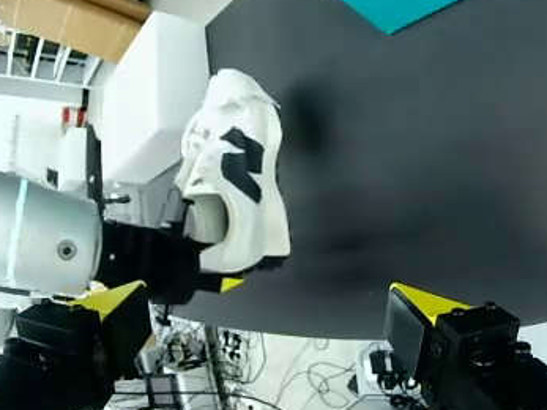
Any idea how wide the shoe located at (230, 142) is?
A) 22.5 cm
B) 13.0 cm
B
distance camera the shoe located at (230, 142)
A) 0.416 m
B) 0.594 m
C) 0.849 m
A
